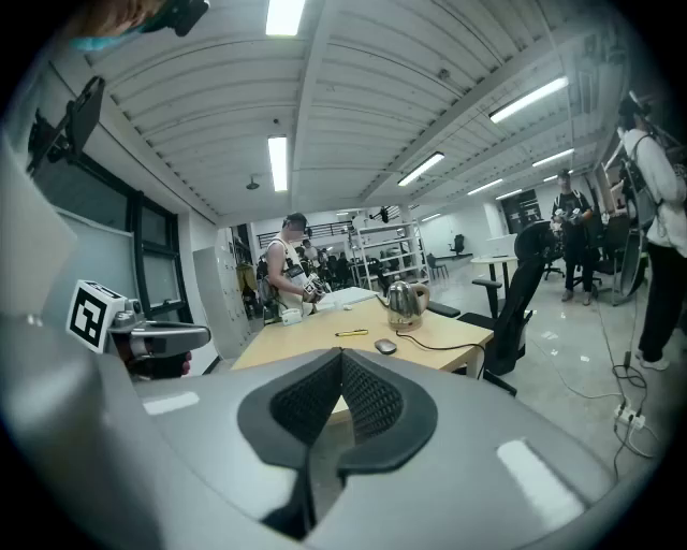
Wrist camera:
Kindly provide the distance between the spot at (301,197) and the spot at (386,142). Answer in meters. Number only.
2.218

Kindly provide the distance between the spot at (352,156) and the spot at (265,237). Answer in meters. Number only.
3.553

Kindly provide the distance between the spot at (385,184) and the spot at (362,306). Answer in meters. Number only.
3.590

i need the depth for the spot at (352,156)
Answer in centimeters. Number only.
249.2

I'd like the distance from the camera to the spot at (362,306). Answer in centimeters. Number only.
122.2

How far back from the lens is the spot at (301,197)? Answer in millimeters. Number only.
3575

